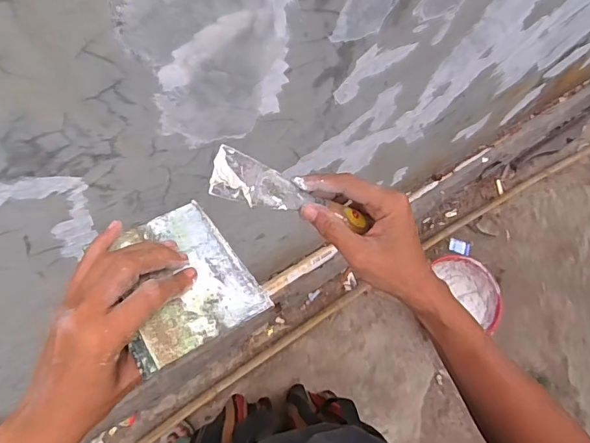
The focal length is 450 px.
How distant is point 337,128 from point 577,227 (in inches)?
48.83

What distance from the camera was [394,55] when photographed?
655mm

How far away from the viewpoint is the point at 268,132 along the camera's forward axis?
62.7 centimetres

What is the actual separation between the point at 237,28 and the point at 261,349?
3.626 feet

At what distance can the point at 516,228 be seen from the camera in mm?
1539

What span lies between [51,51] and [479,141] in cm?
140.2

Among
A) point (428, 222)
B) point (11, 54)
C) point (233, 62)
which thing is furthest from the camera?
point (428, 222)

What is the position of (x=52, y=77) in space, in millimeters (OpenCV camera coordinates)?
(-193, -115, 357)

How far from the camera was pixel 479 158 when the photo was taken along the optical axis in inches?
61.27

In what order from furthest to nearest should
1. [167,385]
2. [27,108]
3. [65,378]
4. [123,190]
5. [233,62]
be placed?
[167,385] → [123,190] → [233,62] → [27,108] → [65,378]

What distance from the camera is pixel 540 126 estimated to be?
1.633m

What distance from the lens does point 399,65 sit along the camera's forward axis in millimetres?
689

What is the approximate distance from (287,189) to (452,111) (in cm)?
80.0

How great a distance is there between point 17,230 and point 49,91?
19.9 cm

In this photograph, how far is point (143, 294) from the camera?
0.269 m

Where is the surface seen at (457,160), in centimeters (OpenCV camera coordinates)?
(53.0, -20.1, 148.1)

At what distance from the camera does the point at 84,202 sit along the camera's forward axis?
1.695ft

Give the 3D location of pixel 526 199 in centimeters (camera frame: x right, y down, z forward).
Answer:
(80.1, -7.7, 156.7)

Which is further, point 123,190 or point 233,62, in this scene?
point 123,190

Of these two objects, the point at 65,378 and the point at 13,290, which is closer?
the point at 65,378

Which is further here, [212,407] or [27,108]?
[212,407]

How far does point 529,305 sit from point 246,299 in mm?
1437

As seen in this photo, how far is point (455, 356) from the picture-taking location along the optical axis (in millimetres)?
379
